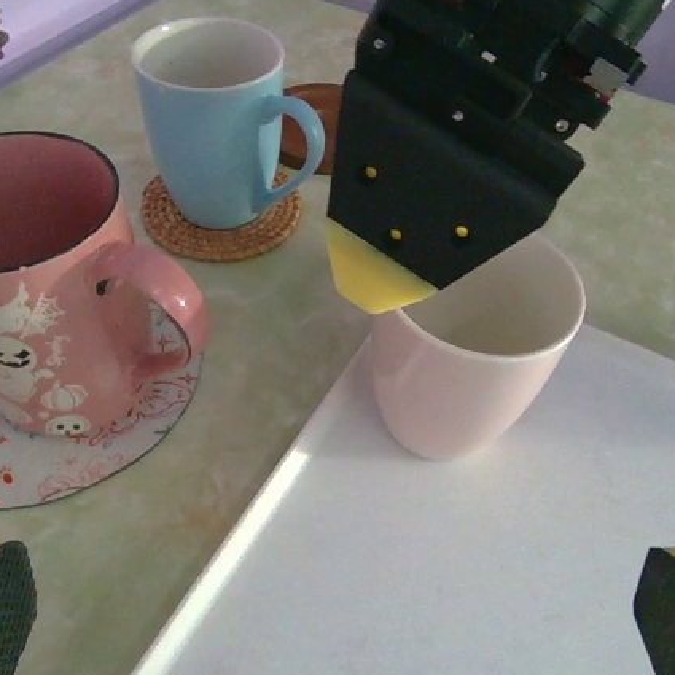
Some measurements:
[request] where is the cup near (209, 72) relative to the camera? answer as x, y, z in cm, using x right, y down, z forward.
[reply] (-7.0, -16.3, 37.7)
